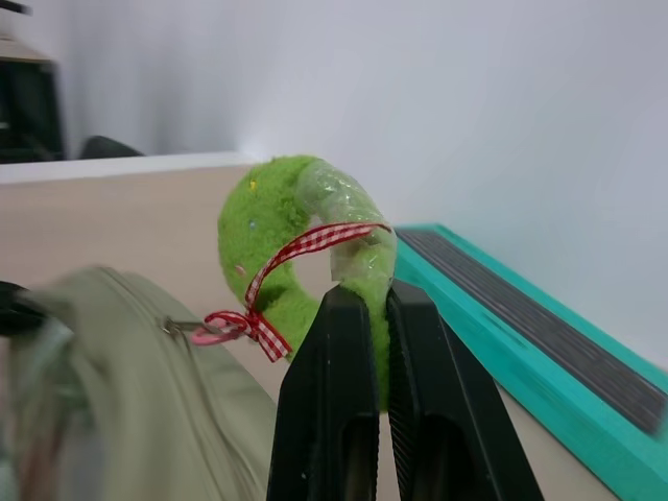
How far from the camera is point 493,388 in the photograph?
6.5 centimetres

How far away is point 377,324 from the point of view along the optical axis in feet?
0.261

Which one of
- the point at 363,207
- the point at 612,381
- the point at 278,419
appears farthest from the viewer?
the point at 612,381

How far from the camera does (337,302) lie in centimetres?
7.9

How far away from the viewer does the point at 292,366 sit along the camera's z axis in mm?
70

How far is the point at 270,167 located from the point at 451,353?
3.23 inches

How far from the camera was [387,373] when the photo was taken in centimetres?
7.7

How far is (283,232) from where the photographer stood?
0.405 feet

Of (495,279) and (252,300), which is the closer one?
(252,300)

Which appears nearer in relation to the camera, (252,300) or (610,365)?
(252,300)

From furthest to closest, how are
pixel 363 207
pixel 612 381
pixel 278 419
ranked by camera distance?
pixel 612 381
pixel 363 207
pixel 278 419

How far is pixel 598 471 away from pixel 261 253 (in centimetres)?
35.4

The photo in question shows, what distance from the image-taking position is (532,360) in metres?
0.373

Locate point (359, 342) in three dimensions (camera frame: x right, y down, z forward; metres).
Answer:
(0.005, 0.015, 0.068)

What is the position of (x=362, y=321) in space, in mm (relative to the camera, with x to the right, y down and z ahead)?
(6, 13, 73)

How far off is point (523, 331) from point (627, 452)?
0.126 metres

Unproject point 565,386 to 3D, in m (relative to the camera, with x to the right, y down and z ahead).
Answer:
(0.202, 0.118, 0.352)

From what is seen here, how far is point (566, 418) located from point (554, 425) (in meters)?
0.013

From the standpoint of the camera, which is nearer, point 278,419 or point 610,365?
point 278,419

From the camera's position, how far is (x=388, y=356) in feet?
0.254

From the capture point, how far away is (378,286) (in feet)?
0.281

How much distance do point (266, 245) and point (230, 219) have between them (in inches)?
0.68

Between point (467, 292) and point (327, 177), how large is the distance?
14.48 inches
